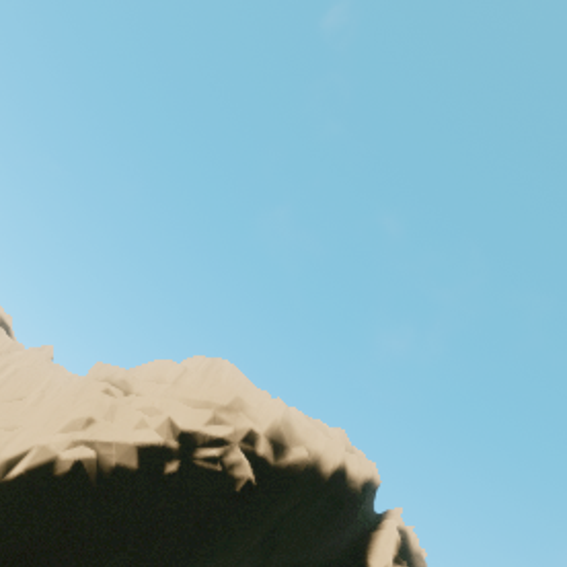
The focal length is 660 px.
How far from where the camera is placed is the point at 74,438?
1706 cm

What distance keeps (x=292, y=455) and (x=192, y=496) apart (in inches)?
145

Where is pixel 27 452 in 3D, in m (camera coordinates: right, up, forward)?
(-6.76, -4.45, 16.49)

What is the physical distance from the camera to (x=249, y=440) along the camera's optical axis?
20.8 m

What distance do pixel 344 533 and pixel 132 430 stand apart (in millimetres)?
9462

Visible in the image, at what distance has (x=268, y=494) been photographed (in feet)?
68.8

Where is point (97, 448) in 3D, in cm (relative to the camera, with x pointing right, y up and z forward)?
(-510, -446, 1731)

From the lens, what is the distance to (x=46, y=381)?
2163cm

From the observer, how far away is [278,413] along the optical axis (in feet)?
71.9

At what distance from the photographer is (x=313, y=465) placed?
22.1 metres

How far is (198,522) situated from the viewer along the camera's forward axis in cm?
1918

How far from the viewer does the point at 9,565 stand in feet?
50.5

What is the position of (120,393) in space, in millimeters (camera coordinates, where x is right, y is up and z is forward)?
(-5301, -3496, 20454)

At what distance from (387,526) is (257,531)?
516cm

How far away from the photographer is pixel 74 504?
54.2 ft

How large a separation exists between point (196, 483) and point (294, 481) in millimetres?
3490

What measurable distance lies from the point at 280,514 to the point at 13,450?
30.5ft

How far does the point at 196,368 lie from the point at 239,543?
5774mm
